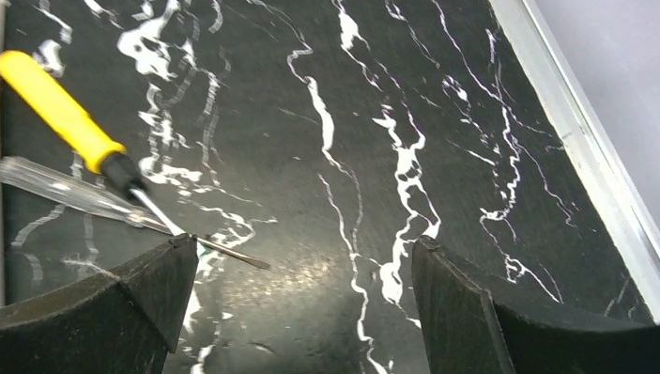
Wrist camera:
Can you tell if the point at <529, 332> is more than 13 cm away from the camera?
No.
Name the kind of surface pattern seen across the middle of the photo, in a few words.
Black with white marble-like veins
Which object, the point at <144, 122> or the point at <8, 302>, has more distance to the camera?
The point at <144, 122>.
Which object lies further away from the lens, the point at <487, 48> or the point at <527, 197>?
The point at <487, 48>.
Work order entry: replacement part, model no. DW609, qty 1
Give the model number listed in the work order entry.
The model number listed is DW609.
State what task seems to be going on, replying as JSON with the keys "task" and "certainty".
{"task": "possibly getting ready to pick up or sort hand tools", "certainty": "low"}
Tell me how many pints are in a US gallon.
8 pints
From the camera, how far is the point located at <581, 145>? In cm, please.
About 26.8 cm.
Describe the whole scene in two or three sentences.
Two screwdrivers, one with a yellow and black handle and one with a clear handle, lie crossed on the left of a black surface with white marble-like veins. Two dark gripper fingers reach in from the bottom of the view. A pale edge runs along the right side, with a plain greyish area beyond it.
